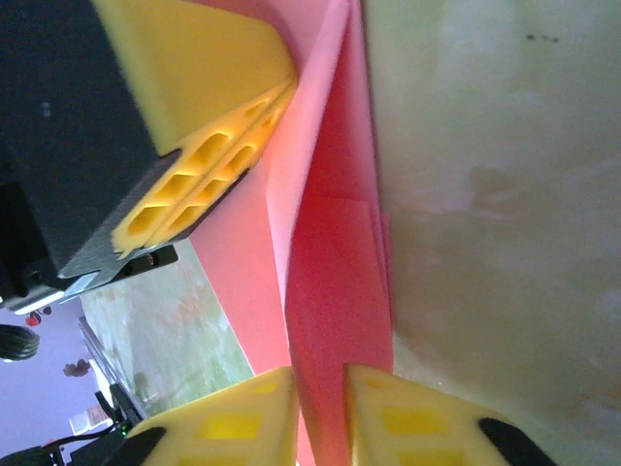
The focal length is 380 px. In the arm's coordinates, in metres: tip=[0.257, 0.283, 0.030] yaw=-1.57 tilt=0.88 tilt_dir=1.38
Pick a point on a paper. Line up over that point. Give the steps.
Paper: at (335, 272)
Where the gripper would land: (320, 381)
Error right in the picture: about -0.005 m, after correcting for the viewing angle (in raw pixels, the point is right of the landing spot)
Error up in the picture: about 0.025 m
Picture right, in the arm's axes = (cos(yaw), sin(yaw)) = (cos(-1.57), sin(-1.57)) = (0.001, -1.000)
Picture up, in the arm's axes = (-sin(yaw), cos(yaw)) = (1.000, 0.001)
Move = error right * picture right + error up * picture up = -0.005 * (0.001, -1.000) + 0.025 * (1.000, 0.001) = (0.025, 0.005) m
New position = tip + move = (0.257, 0.283) + (0.025, 0.005) = (0.282, 0.288) m
Distance to move = sqrt(0.025^2 + 0.005^2) = 0.025 m
Lined up before the move (within 0.02 m)? 0.025 >= 0.02, so no
